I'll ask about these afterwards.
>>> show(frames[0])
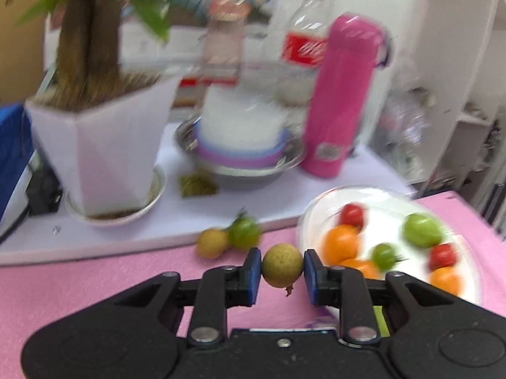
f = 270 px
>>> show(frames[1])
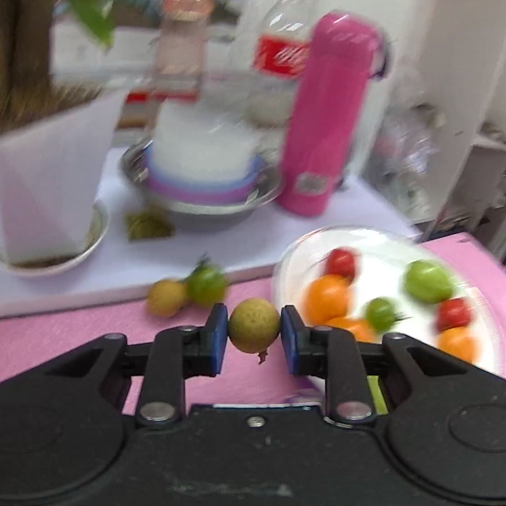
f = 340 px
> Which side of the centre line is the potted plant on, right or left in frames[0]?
Left.
